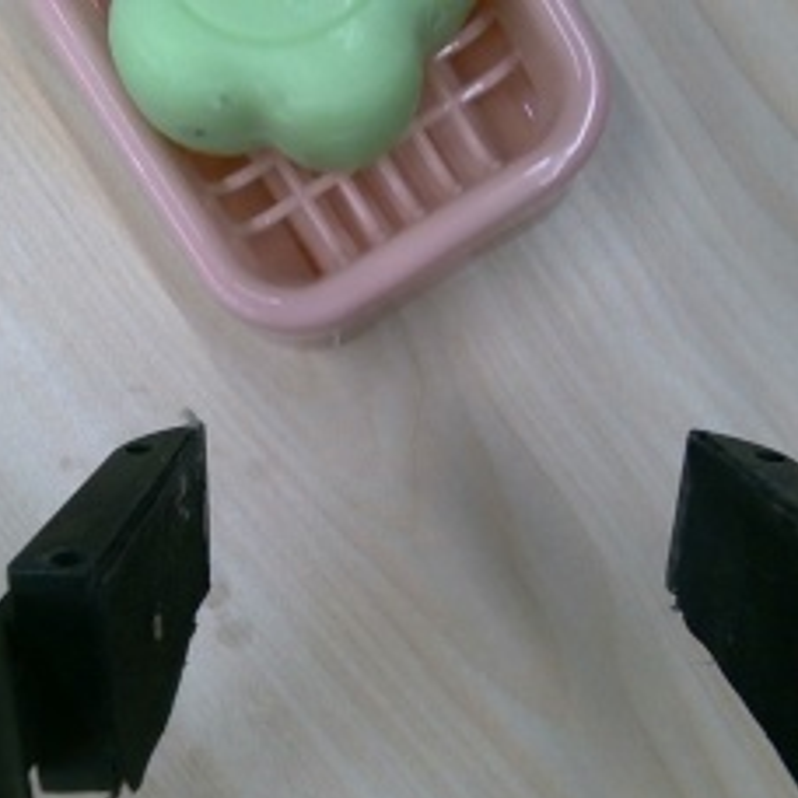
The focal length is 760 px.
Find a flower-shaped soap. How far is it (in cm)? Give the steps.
Position in the image: (250, 75)
Edge pixels: (124, 85), (418, 85)
Span in the image = 418 − 124 = 294 px
Actual span ≈ 4.8 cm
Distance = focal length × actual span ÷ span in the image = 760 × 4.8 ÷ 294 = 12.4 cm
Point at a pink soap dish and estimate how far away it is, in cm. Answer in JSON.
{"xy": [313, 246], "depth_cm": 16.2}
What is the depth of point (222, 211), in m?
0.144
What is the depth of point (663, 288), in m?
0.171
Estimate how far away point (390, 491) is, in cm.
17.4
